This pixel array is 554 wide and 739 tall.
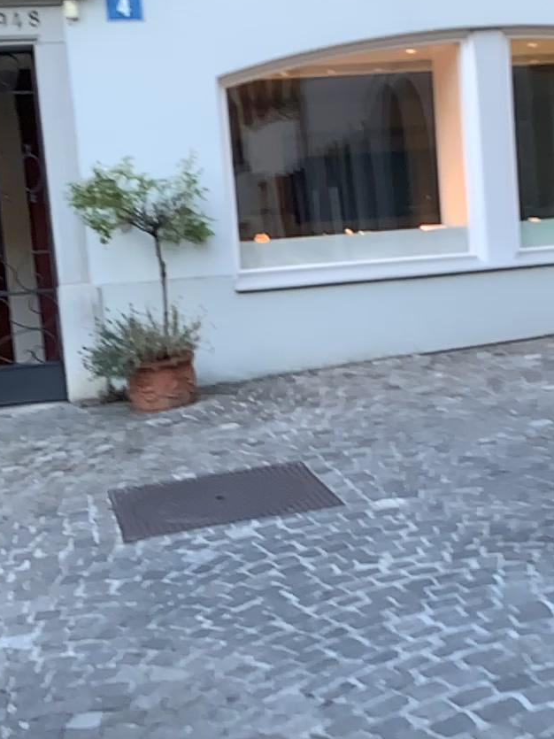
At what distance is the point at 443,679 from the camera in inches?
132

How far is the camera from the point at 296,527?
16.1 ft

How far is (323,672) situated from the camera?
3.54 metres

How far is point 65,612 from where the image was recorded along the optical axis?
432 centimetres
